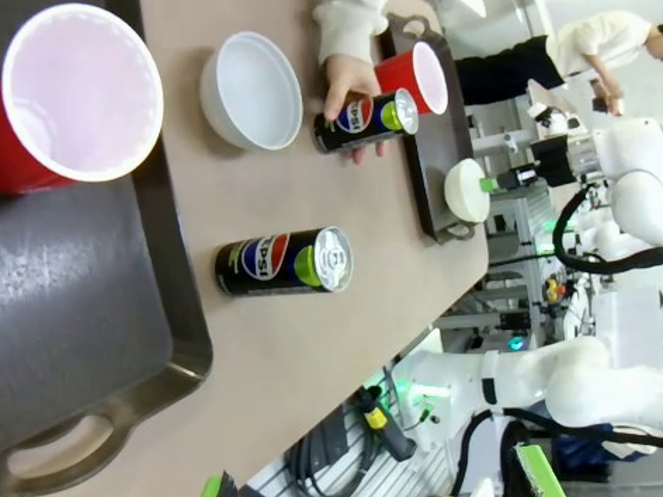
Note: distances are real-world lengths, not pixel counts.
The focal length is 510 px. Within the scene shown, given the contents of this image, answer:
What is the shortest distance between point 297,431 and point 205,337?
180 millimetres

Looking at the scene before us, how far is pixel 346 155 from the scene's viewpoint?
0.646 m

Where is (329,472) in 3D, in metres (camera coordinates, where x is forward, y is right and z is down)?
(0.778, -0.005, 0.365)

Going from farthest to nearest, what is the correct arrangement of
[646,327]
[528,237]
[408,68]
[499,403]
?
1. [528,237]
2. [646,327]
3. [499,403]
4. [408,68]

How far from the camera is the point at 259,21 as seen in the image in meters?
0.529

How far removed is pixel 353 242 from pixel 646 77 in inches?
175.21

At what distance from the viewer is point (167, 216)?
37.6 cm

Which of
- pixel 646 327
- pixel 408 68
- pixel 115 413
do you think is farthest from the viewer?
pixel 646 327

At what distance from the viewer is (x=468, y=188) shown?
2.831ft

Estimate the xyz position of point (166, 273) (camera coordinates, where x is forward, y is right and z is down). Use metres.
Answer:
(0.382, -0.128, 0.018)

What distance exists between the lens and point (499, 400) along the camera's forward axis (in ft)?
2.965

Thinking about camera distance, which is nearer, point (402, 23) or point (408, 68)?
point (408, 68)

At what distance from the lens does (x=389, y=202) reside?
72.9 cm

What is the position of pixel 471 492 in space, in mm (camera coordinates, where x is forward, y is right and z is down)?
(1192, 364, 635)

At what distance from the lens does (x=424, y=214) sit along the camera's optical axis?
796mm

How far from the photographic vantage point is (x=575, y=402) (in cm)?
76.8

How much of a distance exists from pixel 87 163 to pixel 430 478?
1.020 metres

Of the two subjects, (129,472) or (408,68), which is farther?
(408,68)

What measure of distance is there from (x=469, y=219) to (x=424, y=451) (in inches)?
20.28

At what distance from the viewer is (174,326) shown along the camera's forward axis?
38.8cm

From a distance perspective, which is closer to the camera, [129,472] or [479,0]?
[129,472]

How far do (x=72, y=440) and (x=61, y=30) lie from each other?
0.852 feet

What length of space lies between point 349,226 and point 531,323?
224.6 cm
